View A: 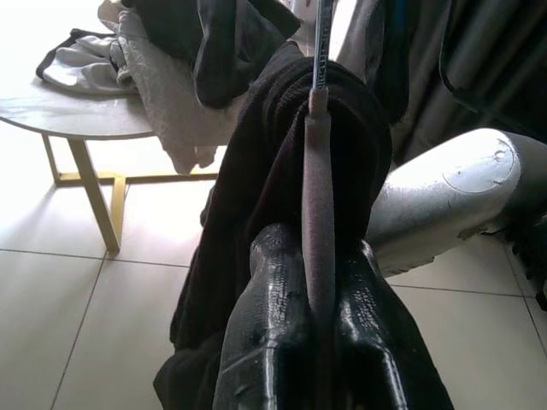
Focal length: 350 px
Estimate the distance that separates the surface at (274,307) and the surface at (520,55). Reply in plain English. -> Approximately 43.0 inches.
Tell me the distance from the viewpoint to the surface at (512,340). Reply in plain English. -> 34.5 inches.
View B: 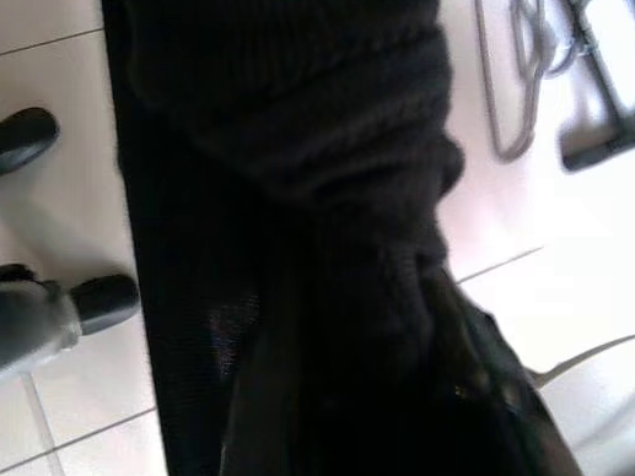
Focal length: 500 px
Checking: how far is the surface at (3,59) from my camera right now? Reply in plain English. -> The depth is 27.1 inches.
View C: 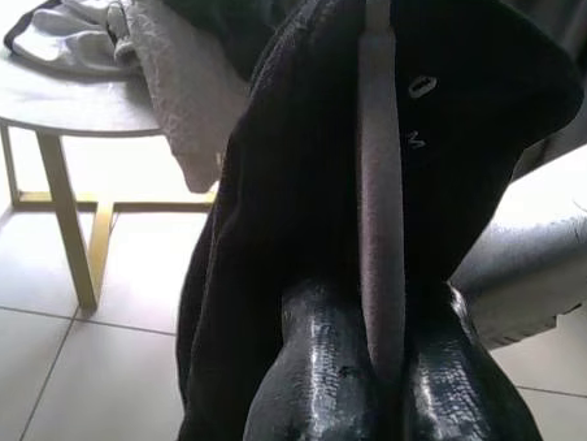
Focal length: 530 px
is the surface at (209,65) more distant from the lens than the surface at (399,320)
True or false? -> True
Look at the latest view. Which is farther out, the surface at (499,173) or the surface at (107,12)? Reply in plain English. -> The surface at (107,12), by depth.
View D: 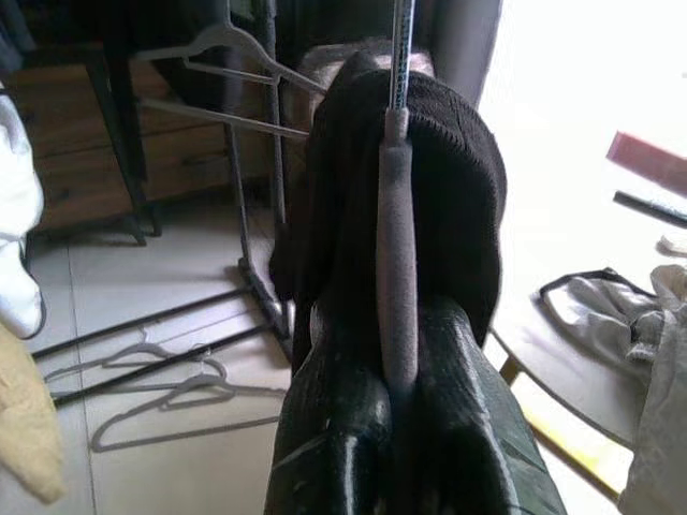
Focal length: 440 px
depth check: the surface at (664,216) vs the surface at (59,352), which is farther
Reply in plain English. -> My answer is the surface at (59,352).
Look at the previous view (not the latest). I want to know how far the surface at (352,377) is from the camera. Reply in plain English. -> It's 2.3 inches away.
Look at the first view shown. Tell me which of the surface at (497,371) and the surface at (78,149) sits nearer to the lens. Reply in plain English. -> The surface at (78,149) is in front.
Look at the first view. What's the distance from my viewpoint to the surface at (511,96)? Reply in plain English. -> Looks like 36.0 inches.
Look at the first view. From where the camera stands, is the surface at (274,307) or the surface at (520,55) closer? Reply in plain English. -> The surface at (274,307), by the look of it.
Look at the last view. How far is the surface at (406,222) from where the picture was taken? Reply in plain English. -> I'd say 2.7 inches.
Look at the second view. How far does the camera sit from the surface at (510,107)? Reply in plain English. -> Somewhere near 33.4 inches.
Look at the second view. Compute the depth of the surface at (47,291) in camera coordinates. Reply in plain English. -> The surface at (47,291) sits about 14.8 inches away.
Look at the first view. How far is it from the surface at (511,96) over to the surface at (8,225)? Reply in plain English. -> I get 54.0 inches.
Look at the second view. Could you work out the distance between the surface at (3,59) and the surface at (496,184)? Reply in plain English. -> approx 31.4 inches
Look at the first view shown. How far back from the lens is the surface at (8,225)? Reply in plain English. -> The surface at (8,225) sits about 34.6 inches away.
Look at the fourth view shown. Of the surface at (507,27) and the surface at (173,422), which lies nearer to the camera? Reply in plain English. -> Closer: the surface at (173,422)
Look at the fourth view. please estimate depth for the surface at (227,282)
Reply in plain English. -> About 47.5 inches from the camera.
